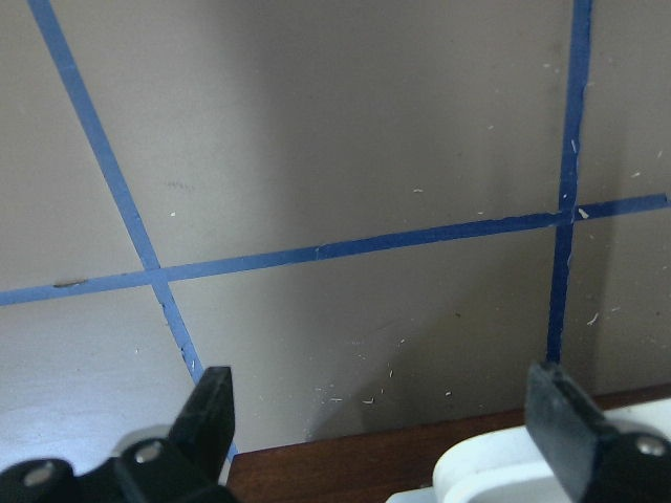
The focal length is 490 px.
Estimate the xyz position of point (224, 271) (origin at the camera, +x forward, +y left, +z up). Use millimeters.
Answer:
(292, 71, -13)

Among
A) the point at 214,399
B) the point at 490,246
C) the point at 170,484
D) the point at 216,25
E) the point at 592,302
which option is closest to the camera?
the point at 170,484

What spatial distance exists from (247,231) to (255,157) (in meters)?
0.044

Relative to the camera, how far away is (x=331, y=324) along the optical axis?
0.314 metres

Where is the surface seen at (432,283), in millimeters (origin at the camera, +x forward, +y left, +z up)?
(298, -54, -20)

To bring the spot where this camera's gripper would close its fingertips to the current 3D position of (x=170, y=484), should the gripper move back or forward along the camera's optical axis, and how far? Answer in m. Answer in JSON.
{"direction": "back", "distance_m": 0.077}

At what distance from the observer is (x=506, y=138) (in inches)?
9.94

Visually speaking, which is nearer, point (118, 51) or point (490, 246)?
point (118, 51)

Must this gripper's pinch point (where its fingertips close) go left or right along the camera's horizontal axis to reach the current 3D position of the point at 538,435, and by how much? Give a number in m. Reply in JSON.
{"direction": "right", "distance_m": 0.042}

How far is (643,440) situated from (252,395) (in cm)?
28.6

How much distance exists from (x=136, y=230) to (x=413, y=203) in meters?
0.157

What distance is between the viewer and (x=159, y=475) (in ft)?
0.290

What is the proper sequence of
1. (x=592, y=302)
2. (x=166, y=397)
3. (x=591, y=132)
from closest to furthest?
(x=591, y=132), (x=592, y=302), (x=166, y=397)

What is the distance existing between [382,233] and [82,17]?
0.180 meters

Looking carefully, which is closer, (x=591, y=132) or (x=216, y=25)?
(x=216, y=25)

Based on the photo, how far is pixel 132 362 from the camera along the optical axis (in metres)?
0.328

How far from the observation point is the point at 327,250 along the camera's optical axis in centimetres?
28.6

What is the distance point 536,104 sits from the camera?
0.799ft

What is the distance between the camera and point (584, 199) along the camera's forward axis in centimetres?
27.0

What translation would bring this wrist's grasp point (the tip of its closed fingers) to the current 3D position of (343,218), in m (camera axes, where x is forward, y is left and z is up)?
(0.116, 0.012, 0.057)

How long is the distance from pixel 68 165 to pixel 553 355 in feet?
1.037

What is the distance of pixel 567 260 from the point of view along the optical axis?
29.1cm

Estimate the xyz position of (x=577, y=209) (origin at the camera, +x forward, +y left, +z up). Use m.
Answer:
(0.273, -0.130, 0.023)

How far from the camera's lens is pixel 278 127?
0.816 feet

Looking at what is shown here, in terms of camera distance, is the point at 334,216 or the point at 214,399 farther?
the point at 334,216

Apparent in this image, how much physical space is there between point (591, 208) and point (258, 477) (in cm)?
28.6

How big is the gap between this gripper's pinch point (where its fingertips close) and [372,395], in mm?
198
